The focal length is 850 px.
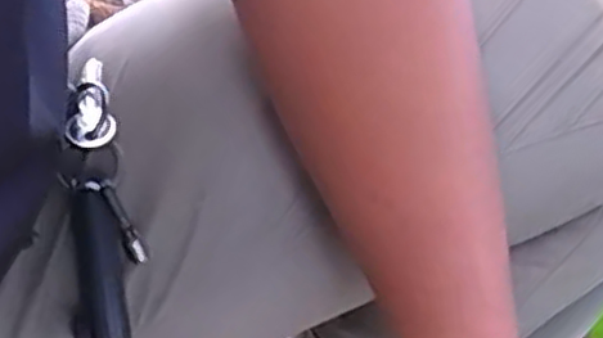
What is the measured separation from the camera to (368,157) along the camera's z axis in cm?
29.4

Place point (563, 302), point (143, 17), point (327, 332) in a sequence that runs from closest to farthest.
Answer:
point (143, 17) < point (563, 302) < point (327, 332)

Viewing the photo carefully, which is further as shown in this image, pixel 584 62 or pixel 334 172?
pixel 584 62

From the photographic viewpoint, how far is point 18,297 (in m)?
0.357

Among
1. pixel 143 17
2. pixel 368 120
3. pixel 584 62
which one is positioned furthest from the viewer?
pixel 143 17

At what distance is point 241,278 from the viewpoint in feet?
1.213

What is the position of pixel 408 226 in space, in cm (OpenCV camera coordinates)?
(3.7, 2.0, 29.4)

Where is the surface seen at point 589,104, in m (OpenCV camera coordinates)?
(0.114, -0.025, 0.337)

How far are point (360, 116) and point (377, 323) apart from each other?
198 millimetres

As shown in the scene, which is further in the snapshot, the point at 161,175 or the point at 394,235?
the point at 161,175

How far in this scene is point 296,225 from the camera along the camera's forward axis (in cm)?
36.3

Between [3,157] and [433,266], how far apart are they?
0.481 feet

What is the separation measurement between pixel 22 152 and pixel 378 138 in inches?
4.66

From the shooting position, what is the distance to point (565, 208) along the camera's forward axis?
1.183 feet

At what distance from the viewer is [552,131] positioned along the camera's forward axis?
342 millimetres

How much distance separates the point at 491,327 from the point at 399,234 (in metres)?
0.046

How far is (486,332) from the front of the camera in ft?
0.975

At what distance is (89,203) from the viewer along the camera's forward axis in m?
0.343

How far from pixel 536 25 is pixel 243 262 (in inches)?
6.22

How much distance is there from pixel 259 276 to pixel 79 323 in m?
0.078

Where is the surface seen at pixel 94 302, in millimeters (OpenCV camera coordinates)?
(-84, 54, 345)

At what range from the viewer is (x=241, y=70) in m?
0.356

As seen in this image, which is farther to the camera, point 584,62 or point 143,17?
point 143,17
